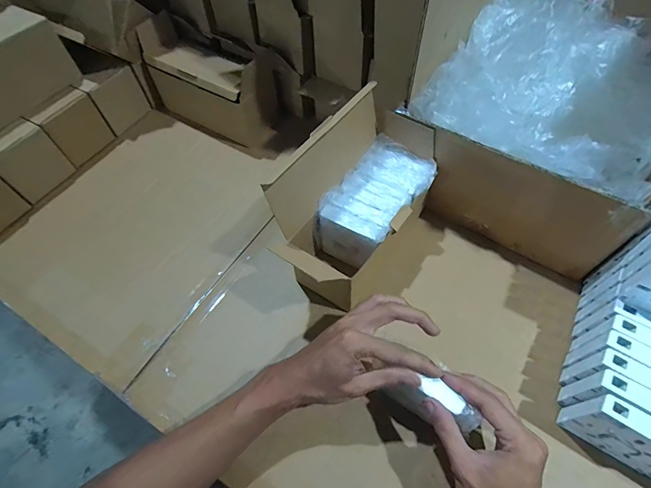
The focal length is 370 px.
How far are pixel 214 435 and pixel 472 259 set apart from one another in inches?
15.56

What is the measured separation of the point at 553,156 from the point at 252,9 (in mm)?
490

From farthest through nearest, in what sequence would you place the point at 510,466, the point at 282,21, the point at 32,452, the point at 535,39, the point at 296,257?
the point at 32,452
the point at 282,21
the point at 535,39
the point at 296,257
the point at 510,466

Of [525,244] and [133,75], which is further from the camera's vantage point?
[133,75]

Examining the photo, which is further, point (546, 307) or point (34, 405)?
point (34, 405)

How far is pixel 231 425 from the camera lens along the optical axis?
35.0 cm

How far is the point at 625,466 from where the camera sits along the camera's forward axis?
38.0 centimetres

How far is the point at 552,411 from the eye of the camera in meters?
0.411

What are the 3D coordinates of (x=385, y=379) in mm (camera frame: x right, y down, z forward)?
(57, 129, 350)

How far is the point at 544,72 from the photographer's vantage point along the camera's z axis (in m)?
0.456

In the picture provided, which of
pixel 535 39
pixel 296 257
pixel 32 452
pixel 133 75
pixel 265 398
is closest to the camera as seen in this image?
pixel 265 398

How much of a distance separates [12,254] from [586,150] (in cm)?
76.7

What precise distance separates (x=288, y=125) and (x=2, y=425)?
121.4 cm

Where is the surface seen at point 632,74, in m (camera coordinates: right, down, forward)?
(0.390, -0.215, 0.467)

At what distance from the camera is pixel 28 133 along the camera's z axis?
0.552 m

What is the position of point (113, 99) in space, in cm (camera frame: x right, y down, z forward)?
(-37.4, -25.5, 64.6)

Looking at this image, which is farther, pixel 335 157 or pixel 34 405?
pixel 34 405

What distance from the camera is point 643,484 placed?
0.375m

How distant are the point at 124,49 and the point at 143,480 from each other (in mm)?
639

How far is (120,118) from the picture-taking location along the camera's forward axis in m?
0.667

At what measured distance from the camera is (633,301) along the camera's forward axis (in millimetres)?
387

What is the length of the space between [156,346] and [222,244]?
0.166 metres

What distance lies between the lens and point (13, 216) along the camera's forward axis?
0.563m
